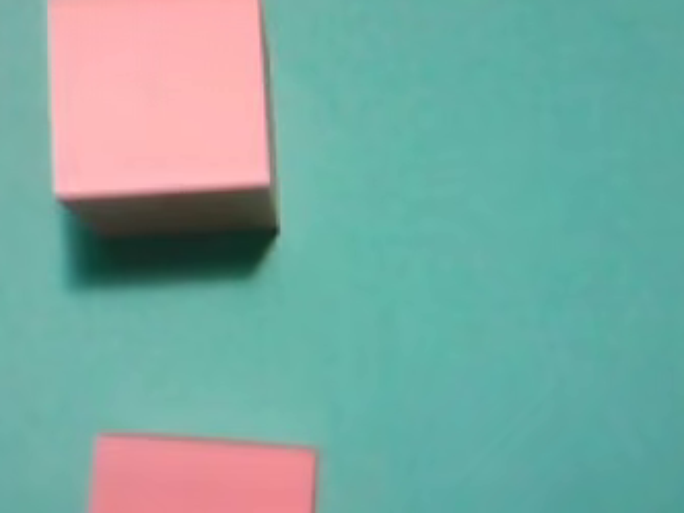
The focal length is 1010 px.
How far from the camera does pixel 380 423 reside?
0.549 ft

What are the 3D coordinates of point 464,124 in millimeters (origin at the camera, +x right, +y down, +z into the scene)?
(21, -23, 179)

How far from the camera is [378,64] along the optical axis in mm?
181

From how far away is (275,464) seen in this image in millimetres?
132

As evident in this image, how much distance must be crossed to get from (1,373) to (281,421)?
4.7 cm

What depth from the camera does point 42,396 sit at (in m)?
0.16

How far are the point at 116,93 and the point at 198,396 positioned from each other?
0.166 ft

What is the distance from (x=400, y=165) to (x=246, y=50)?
0.04m

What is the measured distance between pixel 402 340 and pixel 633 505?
0.05 metres

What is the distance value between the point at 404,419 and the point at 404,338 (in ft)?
0.04

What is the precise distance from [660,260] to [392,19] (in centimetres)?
6.3

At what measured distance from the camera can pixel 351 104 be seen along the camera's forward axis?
0.588 ft

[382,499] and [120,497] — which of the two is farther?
[382,499]

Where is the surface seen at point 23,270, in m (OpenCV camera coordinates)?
(-0.053, 0.002, 0.168)

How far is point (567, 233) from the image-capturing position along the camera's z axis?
0.575ft

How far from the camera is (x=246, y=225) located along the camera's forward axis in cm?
16.5

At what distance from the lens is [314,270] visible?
17.1 cm

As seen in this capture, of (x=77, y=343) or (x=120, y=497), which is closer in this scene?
(x=120, y=497)

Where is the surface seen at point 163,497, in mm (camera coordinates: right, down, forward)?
(-23, 32, 131)

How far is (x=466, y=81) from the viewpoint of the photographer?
0.18m

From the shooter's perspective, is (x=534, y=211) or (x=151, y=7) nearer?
(x=151, y=7)
